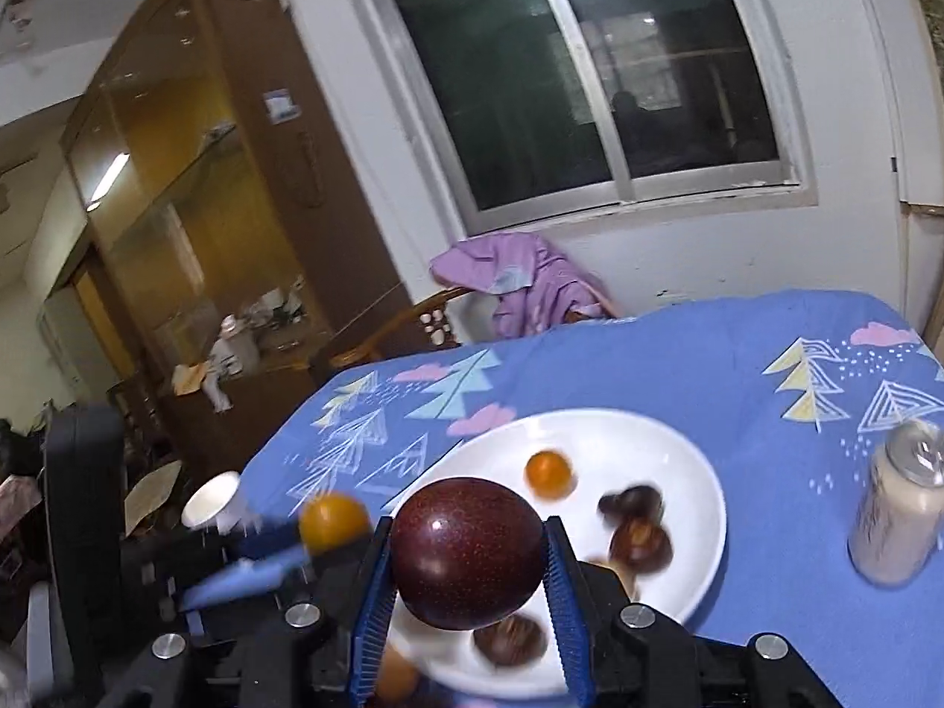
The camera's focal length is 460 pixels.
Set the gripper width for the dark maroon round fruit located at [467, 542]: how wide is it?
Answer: roughly 3.6 centimetres
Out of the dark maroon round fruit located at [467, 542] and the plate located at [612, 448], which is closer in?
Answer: the dark maroon round fruit
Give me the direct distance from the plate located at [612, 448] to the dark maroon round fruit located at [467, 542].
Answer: roughly 29.9 centimetres
